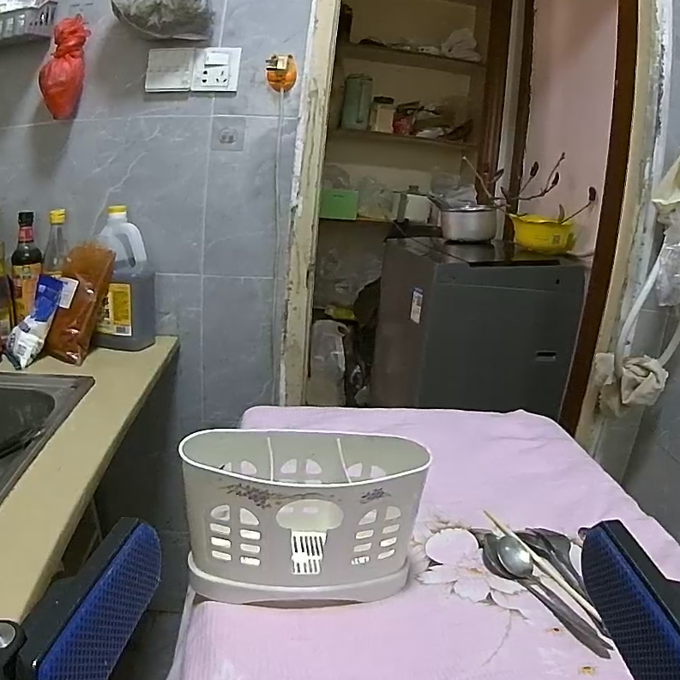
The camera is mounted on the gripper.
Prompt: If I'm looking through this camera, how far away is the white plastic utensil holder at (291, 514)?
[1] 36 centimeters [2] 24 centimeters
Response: [1]

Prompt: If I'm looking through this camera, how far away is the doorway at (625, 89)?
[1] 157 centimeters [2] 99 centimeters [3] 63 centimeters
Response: [2]

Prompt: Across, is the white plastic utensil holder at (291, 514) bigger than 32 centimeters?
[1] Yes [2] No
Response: [2]

